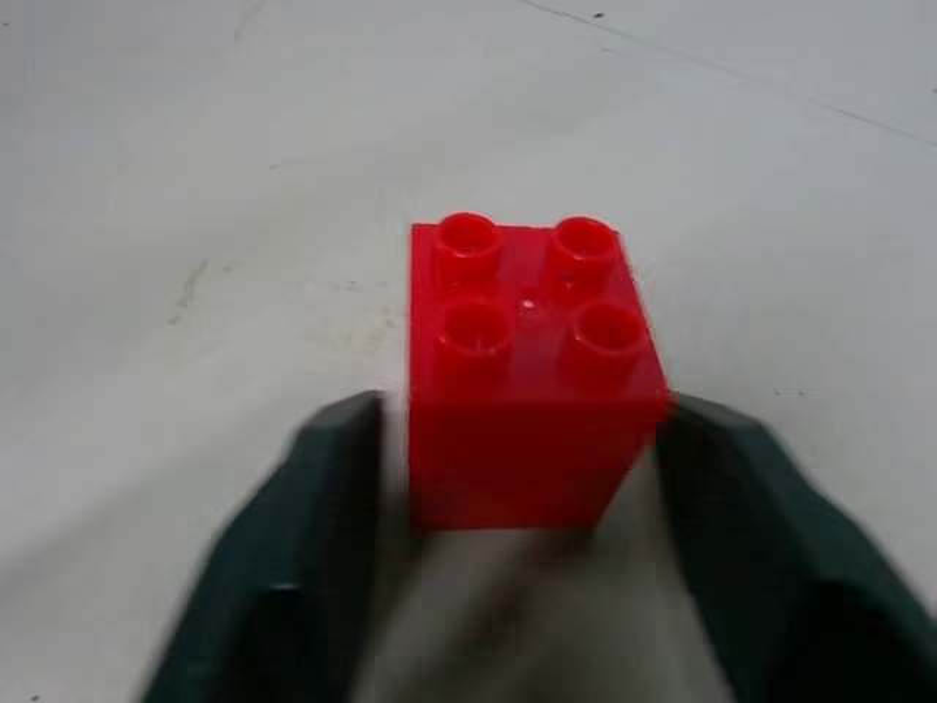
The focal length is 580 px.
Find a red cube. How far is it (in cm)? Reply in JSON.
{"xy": [538, 384], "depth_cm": 7.2}
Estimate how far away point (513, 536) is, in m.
0.095
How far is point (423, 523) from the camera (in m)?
0.093
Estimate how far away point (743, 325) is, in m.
0.124
